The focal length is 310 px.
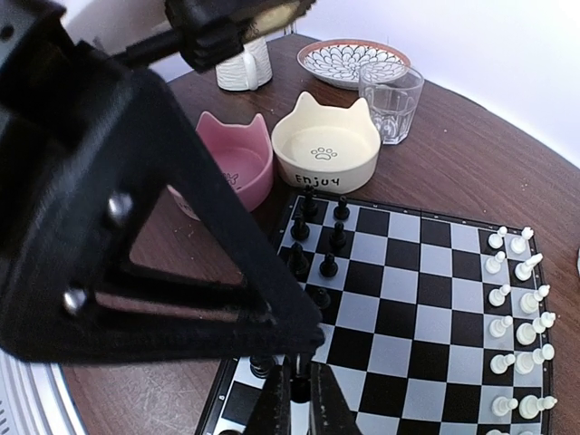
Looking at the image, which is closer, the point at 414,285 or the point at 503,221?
the point at 414,285

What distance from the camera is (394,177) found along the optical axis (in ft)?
1.160

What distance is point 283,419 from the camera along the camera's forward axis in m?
0.065

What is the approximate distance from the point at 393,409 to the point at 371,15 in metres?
0.680

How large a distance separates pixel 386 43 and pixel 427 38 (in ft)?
0.329

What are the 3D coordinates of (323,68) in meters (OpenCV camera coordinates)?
(0.053, -0.274, 0.530)

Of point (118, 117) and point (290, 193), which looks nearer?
point (118, 117)

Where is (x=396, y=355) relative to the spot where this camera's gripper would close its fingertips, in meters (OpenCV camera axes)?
(0.076, 0.053, 0.118)

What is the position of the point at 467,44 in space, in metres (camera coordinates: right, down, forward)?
(0.309, -0.305, 0.433)

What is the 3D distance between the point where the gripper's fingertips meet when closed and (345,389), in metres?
0.133

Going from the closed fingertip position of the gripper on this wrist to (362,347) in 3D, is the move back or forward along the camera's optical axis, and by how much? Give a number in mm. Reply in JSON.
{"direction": "forward", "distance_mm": 125}

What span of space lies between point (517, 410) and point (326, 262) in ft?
0.694

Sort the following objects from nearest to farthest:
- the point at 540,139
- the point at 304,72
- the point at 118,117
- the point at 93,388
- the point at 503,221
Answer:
the point at 118,117
the point at 93,388
the point at 503,221
the point at 540,139
the point at 304,72

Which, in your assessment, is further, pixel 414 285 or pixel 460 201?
pixel 460 201

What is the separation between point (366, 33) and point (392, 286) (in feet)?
1.897

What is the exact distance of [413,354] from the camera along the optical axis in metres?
0.209

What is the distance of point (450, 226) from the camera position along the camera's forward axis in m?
0.283

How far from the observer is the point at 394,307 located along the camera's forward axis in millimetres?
236

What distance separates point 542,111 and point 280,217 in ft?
1.564

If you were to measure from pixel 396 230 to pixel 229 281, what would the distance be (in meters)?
0.165

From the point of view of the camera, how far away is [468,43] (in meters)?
0.427

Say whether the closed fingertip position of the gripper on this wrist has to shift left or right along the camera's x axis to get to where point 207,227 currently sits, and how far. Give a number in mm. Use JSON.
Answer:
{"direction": "left", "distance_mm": 20}

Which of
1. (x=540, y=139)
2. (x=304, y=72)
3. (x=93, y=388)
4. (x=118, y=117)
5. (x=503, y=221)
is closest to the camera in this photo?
(x=118, y=117)

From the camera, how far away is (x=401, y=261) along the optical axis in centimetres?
26.3

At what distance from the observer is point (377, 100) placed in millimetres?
344

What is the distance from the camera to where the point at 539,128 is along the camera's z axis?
1.325 ft

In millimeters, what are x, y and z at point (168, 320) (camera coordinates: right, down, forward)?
(-31, 26, 68)
